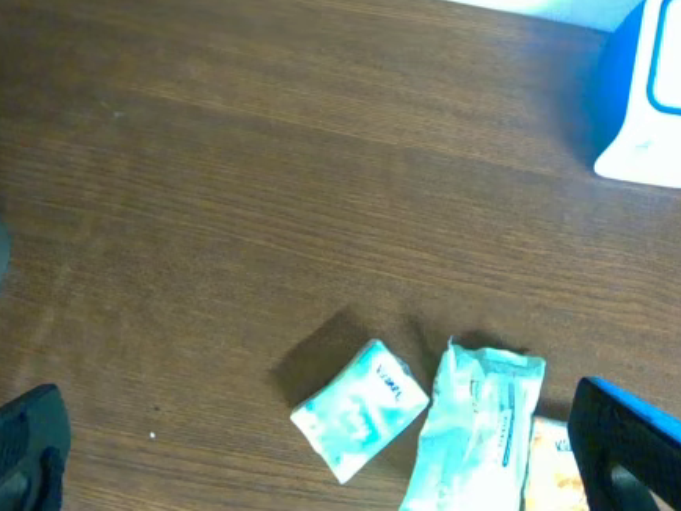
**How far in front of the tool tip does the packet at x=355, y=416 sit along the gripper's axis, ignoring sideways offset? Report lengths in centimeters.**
16.2

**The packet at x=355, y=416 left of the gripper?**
no

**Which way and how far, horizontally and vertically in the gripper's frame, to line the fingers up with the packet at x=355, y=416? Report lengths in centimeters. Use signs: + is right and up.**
(2.1, -17.1)

